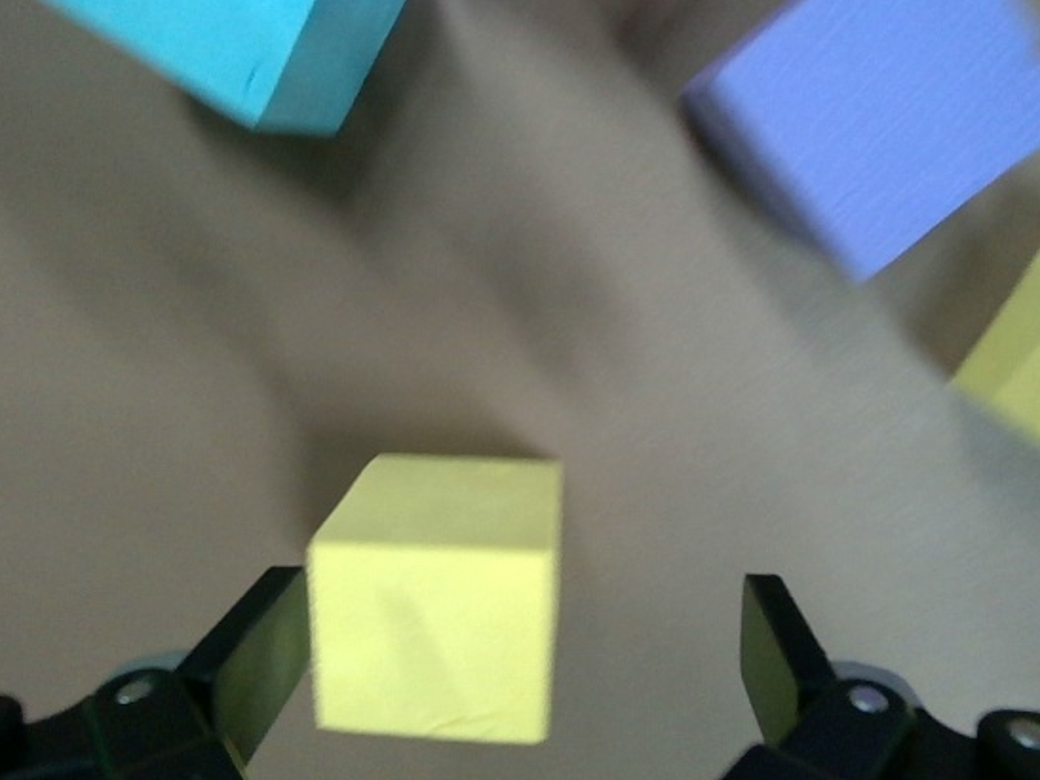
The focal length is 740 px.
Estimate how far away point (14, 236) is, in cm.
23.1
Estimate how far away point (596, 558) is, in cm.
25.4
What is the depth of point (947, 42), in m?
0.157
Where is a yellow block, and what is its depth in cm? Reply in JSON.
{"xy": [434, 562], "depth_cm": 19.1}
